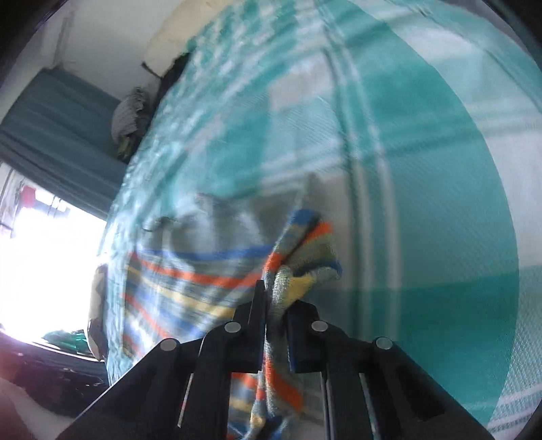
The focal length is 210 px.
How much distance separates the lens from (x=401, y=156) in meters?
0.107

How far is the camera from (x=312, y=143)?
0.157m

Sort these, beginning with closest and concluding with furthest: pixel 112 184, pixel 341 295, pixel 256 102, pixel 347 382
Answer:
pixel 347 382
pixel 341 295
pixel 256 102
pixel 112 184

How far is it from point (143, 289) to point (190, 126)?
0.394 m

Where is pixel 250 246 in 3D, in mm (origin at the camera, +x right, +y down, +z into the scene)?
(-18, 11, 162)

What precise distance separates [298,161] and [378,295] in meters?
0.115

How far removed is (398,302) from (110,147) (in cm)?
249.2

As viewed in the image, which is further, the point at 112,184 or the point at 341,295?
the point at 112,184

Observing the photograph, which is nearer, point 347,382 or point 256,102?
point 347,382

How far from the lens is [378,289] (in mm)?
98

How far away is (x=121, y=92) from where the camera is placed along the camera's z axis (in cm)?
138.6

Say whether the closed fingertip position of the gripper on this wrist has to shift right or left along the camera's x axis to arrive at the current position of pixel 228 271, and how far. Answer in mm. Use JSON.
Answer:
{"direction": "left", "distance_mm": 39}

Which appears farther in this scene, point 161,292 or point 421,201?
point 161,292

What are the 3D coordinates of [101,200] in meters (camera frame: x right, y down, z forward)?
(-1.662, -0.298, 1.472)

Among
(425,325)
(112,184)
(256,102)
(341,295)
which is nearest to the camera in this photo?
(425,325)

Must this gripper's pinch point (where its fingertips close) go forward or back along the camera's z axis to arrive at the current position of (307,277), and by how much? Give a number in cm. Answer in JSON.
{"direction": "back", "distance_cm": 2.9}

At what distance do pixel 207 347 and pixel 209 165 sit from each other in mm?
233

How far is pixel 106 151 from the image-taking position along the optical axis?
1.519m

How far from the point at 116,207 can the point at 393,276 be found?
1.219 m

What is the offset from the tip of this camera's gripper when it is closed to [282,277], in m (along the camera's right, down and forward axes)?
(0.003, -0.014, -0.030)

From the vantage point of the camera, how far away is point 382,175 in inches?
4.44

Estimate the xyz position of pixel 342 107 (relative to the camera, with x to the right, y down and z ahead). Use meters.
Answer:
(0.059, -0.107, 0.148)

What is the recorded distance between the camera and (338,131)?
0.473 feet

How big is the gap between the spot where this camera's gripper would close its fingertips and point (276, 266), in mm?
23

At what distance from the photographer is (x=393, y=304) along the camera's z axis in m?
0.091

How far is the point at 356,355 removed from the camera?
6.1 cm

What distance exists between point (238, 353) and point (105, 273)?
2.702ft
